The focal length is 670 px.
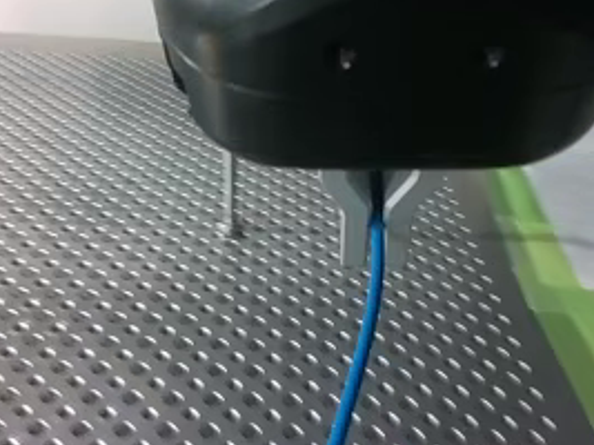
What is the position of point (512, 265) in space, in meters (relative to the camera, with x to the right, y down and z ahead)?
(0.148, 0.030, 0.460)

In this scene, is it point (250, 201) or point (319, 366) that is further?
point (250, 201)

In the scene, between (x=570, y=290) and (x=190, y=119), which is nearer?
(x=570, y=290)

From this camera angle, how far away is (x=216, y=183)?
53.5cm

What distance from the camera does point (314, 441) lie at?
1.065 ft

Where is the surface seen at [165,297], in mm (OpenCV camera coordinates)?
(-80, 45, 414)

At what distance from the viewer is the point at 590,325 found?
16.16 inches

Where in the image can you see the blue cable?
(361, 341)

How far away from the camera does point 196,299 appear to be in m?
0.416

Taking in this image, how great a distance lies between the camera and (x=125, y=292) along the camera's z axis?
414mm

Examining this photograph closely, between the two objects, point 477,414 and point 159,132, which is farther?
point 159,132

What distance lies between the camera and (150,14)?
1229 mm

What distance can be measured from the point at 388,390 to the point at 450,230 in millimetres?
171

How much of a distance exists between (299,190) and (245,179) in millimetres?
45

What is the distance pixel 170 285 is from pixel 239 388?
94 mm

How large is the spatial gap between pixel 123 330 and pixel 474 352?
0.658 ft

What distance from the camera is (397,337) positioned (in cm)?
39.2

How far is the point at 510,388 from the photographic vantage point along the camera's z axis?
1.186 feet
